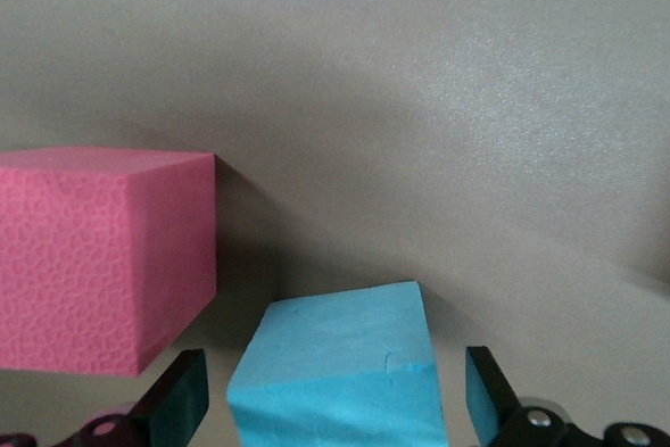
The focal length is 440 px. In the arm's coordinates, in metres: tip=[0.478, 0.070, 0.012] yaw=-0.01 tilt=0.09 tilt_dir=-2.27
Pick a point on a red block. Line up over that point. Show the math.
Red block: pixel (102, 255)
Going straight down, the gripper lands at: (337, 354)
Offset right in the image: about -0.056 m
Offset up in the image: about 0.052 m
Image right, in the arm's axes = (cos(yaw), sin(yaw)) = (cos(-0.01), sin(-0.01)) = (1.000, -0.010)
Image up, in the arm's axes = (-sin(yaw), cos(yaw)) = (0.010, 1.000)
Move = offset right * image right + offset up * image up = -0.056 * (1.000, -0.010) + 0.052 * (0.010, 1.000) = (-0.055, 0.053) m
Goal = tip + move = (0.478, 0.070) + (-0.055, 0.053) = (0.423, 0.123) m
Length of the move = sqrt((-0.055)^2 + 0.053^2) = 0.076 m
Lined up to begin with (within 0.02 m)? 0.076 >= 0.02, so no
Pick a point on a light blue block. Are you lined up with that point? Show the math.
Light blue block: pixel (336, 386)
Going straight down, the gripper lands at: (337, 354)
Offset right in the image: about 0.005 m
Offset up in the image: about 0.015 m, after correcting for the viewing angle (in raw pixels, the point is below the landing spot)
Image right, in the arm's axes = (cos(yaw), sin(yaw)) = (cos(-0.01), sin(-0.01)) = (1.000, -0.010)
Image up, in the arm's axes = (-sin(yaw), cos(yaw)) = (0.010, 1.000)
Move = offset right * image right + offset up * image up = 0.005 * (1.000, -0.010) + 0.015 * (0.010, 1.000) = (0.005, 0.015) m
Goal = tip + move = (0.478, 0.070) + (0.005, 0.015) = (0.483, 0.085) m
Length of the move = sqrt(0.005^2 + 0.015^2) = 0.016 m
Lined up (within 0.02 m)? 0.016 < 0.02, so yes
